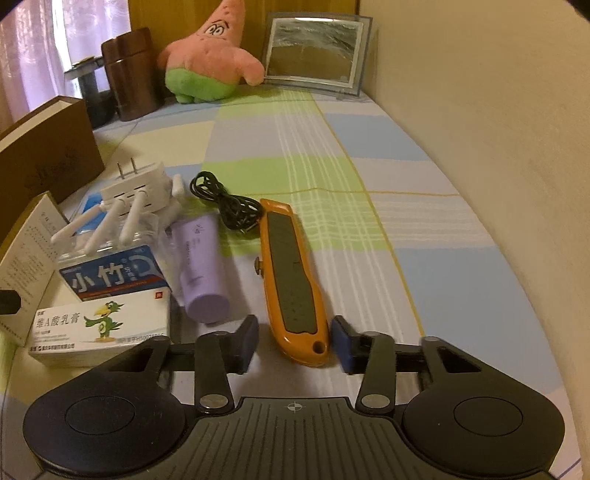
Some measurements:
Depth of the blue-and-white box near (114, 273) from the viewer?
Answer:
152 mm
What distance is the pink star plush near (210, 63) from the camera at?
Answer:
385 mm
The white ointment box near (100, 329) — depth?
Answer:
138 mm
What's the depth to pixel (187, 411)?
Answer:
54 mm
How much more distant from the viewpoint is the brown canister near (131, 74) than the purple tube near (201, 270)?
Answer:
218 mm
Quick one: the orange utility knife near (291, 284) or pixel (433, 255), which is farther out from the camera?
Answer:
Pixel (433, 255)
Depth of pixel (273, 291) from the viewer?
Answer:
170 mm
